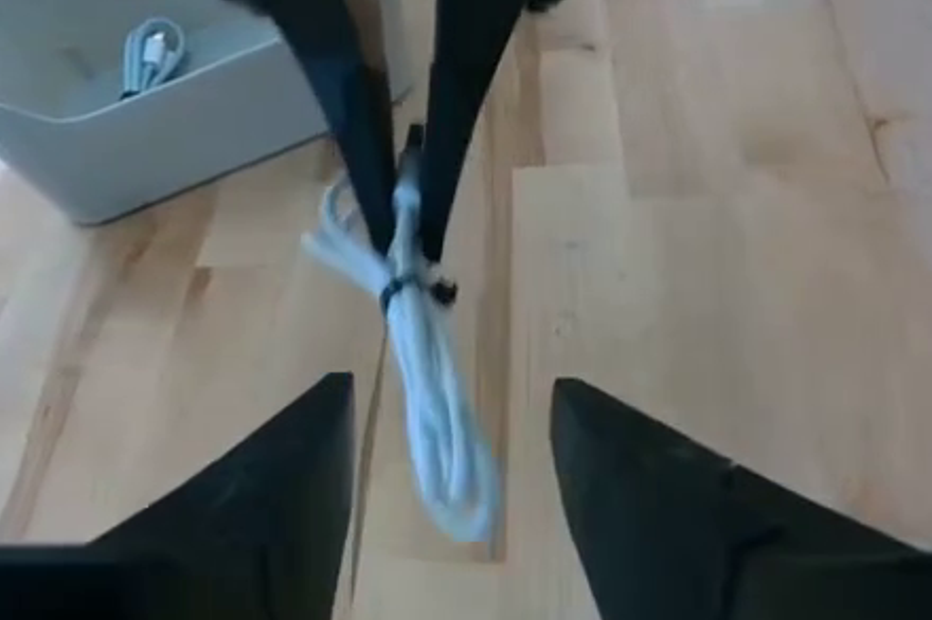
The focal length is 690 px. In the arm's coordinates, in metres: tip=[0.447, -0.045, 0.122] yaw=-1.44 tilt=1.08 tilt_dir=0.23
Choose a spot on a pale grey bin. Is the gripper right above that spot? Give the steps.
Pale grey bin: at (111, 153)
Where the gripper would land: (497, 606)
Error right in the picture ≈ -0.140 m
Error up in the picture ≈ 0.171 m
Picture right, in the arm's axes = (cos(yaw), sin(yaw)) = (cos(-1.44), sin(-1.44)) = (0.130, -0.991)
Picture up, in the arm's axes = (-sin(yaw), cos(yaw)) = (0.991, 0.130)
Move = error right · picture right + error up · picture up = -0.140 · (0.130, -0.991) + 0.171 · (0.991, 0.130) = (0.151, 0.161) m
Target = tip + move = (0.447, -0.045) + (0.151, 0.161) = (0.598, 0.116) m
Length of the move = √(0.151² + 0.161²) = 0.221 m
Lined up (within 0.02 m)? 0.221 ≥ 0.02, so no
